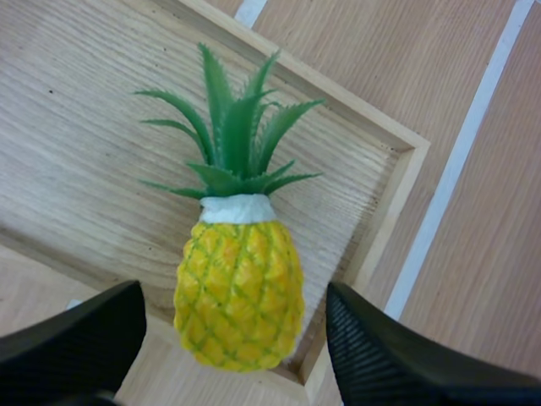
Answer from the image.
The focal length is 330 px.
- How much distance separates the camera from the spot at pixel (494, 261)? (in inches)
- approx. 8.6 in
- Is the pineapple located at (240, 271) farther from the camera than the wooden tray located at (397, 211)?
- no
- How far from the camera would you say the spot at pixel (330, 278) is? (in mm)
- approx. 189 mm
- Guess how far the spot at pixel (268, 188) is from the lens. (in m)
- approx. 0.140 m
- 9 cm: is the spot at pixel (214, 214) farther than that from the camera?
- yes
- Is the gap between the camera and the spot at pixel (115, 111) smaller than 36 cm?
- yes
